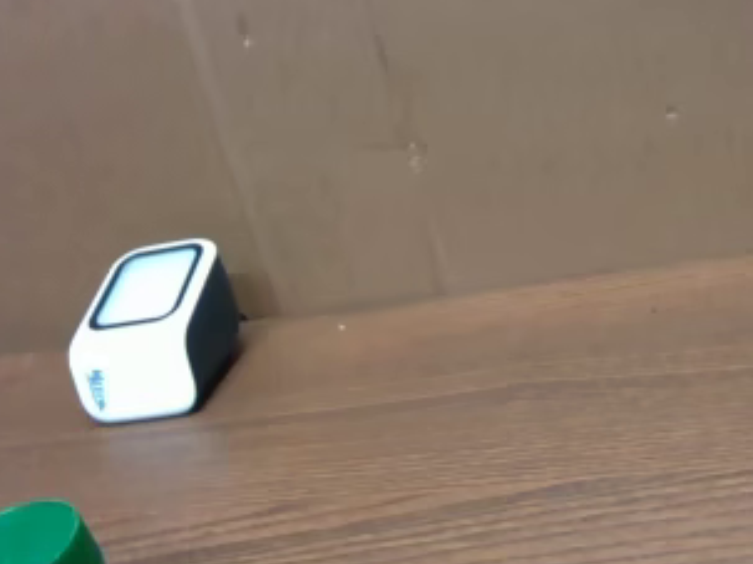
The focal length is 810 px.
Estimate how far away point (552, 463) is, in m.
0.427
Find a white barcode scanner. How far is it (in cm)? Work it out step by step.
Position in the image: (155, 344)
Edges: (72, 345), (238, 318)
Size in the image = sqrt((238 - 72)**2 + (345 - 318)**2) = 168 px
True size ~ 11.9 cm
Depth = focal length * true size / size in the image = 810 * 11.9 / 168 = 57.4 cm
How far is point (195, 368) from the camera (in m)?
0.559
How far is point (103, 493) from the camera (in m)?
0.492
